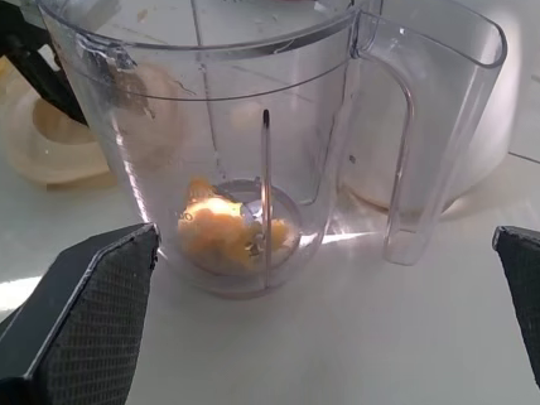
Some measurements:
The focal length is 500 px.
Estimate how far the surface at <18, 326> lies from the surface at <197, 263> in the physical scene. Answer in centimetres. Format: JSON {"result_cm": 23.2}
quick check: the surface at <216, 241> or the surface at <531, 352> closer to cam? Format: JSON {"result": "surface at <531, 352>"}
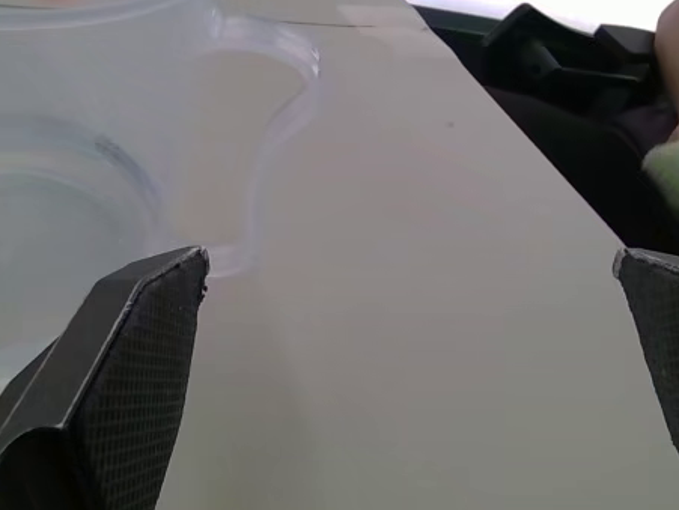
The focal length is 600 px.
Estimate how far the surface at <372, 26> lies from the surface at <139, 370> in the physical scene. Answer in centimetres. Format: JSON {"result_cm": 34.6}
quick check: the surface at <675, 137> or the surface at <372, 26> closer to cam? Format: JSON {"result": "surface at <372, 26>"}
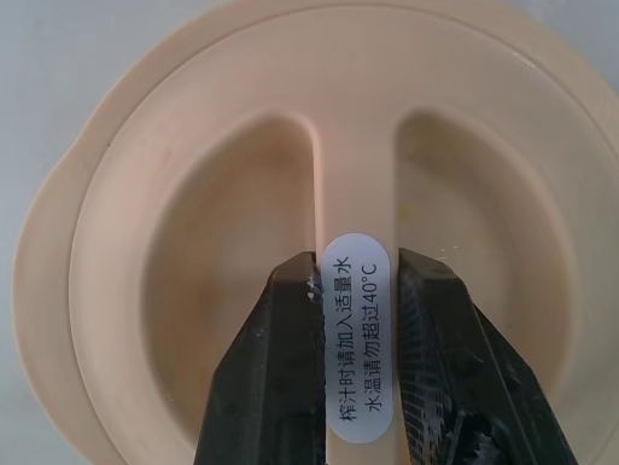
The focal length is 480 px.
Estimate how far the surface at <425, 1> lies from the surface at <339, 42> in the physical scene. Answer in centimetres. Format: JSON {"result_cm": 2.0}
